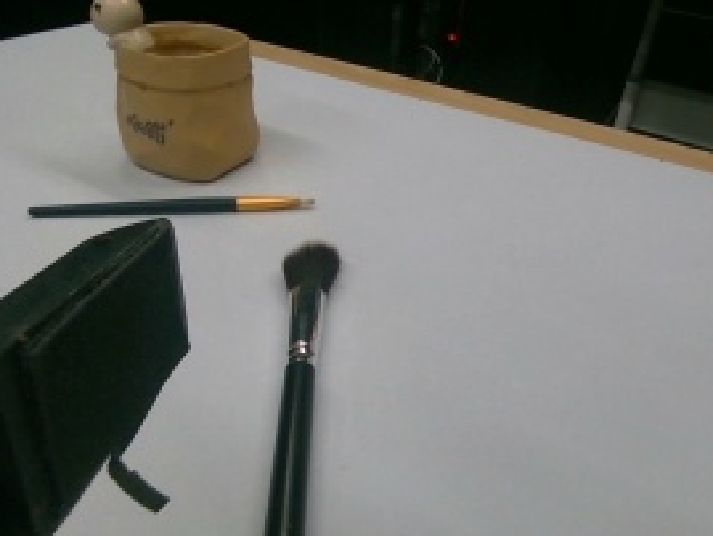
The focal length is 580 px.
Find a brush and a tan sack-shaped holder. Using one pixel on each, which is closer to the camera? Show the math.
Brush: pixel (311, 264), depth ≈ 26.0 cm
Tan sack-shaped holder: pixel (186, 104), depth ≈ 32.1 cm
Compare the depths: 26.0 < 32.1
Answer: brush
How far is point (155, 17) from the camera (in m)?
1.378
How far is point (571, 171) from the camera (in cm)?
39.4
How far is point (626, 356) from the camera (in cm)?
24.4
